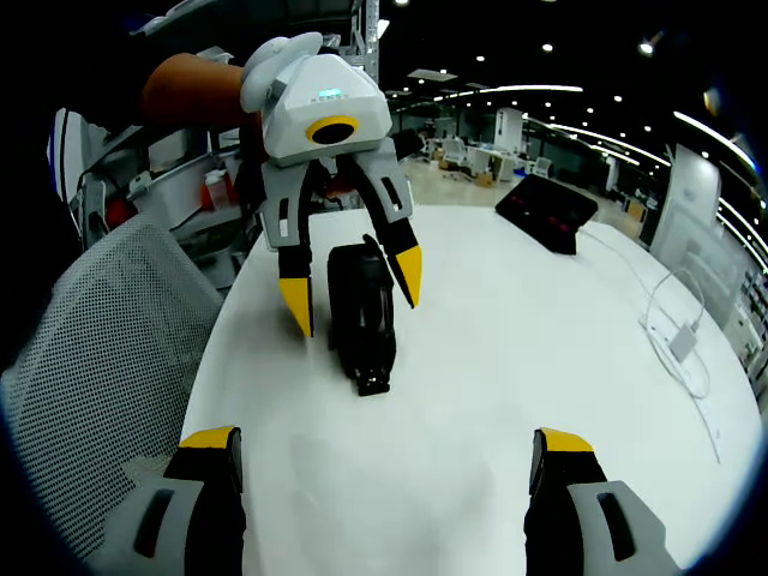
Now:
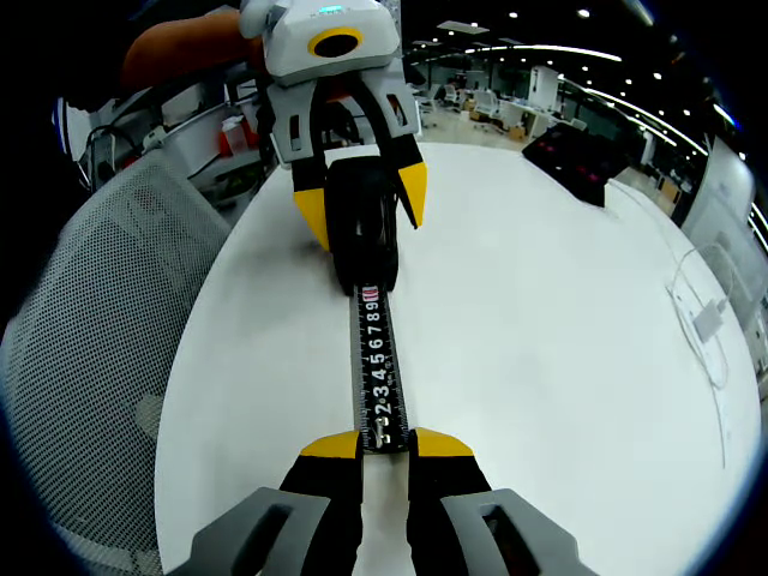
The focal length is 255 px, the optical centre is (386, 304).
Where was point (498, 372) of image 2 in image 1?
[491, 435]
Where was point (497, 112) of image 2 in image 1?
[465, 159]
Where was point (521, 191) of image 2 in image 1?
[497, 252]
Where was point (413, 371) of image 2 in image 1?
[416, 443]
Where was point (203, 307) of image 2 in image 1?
[202, 383]
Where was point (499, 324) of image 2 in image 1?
[488, 391]
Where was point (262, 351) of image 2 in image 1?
[270, 431]
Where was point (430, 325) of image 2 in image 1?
[426, 400]
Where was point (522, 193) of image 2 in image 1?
[499, 255]
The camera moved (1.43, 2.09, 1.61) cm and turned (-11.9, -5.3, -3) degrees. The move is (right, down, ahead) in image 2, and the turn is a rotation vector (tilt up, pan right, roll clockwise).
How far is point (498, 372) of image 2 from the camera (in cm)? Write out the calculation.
Match in image 1: (491, 435)
Lens distortion: too large to triangulate
Estimated depth ≈ 14.5 cm
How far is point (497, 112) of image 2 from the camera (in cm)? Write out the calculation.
Match in image 1: (465, 159)
Lens distortion: too large to triangulate
Estimated depth ≈ 276.3 cm
